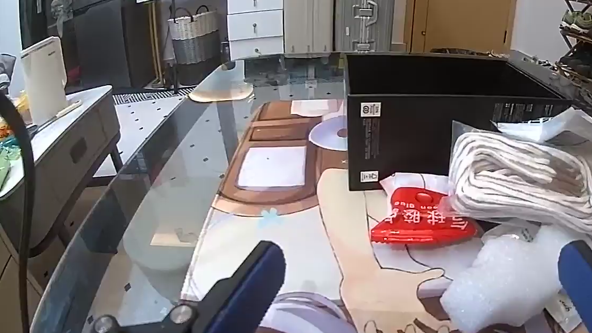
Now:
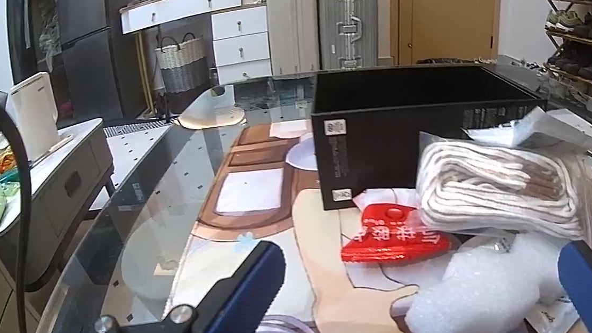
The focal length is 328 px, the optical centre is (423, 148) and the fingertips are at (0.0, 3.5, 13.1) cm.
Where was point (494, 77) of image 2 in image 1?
[519, 73]
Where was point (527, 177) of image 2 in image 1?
[554, 172]
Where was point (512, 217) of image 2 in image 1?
[539, 209]
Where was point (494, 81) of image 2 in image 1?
[517, 76]
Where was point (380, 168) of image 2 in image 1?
[407, 152]
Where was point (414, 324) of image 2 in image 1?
[450, 304]
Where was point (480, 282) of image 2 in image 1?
[513, 268]
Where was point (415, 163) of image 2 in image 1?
[447, 150]
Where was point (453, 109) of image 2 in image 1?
[484, 101]
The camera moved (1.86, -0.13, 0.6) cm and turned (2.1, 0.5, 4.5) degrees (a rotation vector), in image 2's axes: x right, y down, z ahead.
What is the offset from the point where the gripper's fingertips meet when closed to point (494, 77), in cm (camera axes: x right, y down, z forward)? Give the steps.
In image 1: (519, 73)
Lens distortion: too large to triangulate
Estimated depth ≈ 31.2 cm
Right of the camera ≈ 7.0 cm
Down from the camera ≈ -7.0 cm
From the fingertips = (right, down, depth) − fingertips = (7.0, -7.0, 31.2) − (0.0, 3.5, 13.1) = (7.0, -10.5, 18.1) cm
Between the fingers? no
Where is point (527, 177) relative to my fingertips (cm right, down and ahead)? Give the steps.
In image 1: (554, 172)
Lens distortion: too large to triangulate
Estimated depth ≈ 18.3 cm
Right of the camera ≈ 6.1 cm
Down from the camera ≈ 1.7 cm
From the fingertips = (right, down, depth) − fingertips = (6.1, 1.7, 18.3) − (0.0, 3.5, 13.1) = (6.1, -1.8, 5.2) cm
Between the fingers? no
